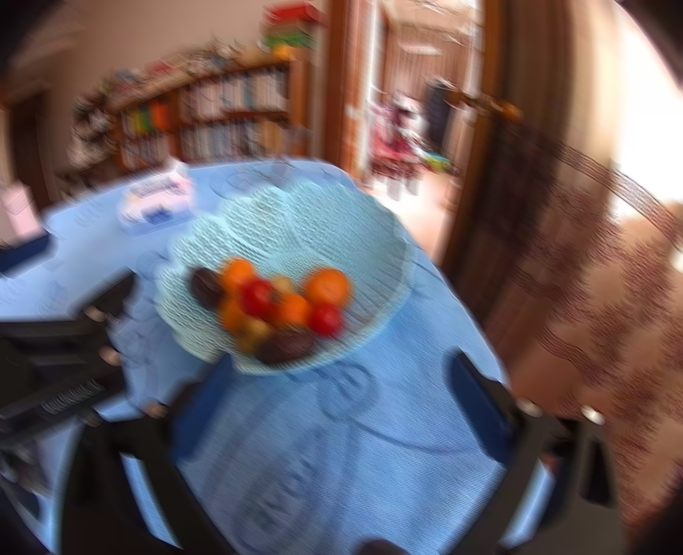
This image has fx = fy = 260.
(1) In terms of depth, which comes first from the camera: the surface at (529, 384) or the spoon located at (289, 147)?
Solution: The spoon located at (289, 147) is nearer.
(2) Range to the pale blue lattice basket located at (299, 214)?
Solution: Looks like 288mm.
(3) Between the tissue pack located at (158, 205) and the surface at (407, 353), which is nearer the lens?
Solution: The surface at (407, 353) is in front.
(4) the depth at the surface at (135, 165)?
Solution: Depth: 1425mm.
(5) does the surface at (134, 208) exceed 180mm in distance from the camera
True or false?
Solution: True.
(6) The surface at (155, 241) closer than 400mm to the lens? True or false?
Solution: True.
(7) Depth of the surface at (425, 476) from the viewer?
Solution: It's roughly 122mm from the lens.
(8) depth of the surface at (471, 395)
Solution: Looks like 81mm.
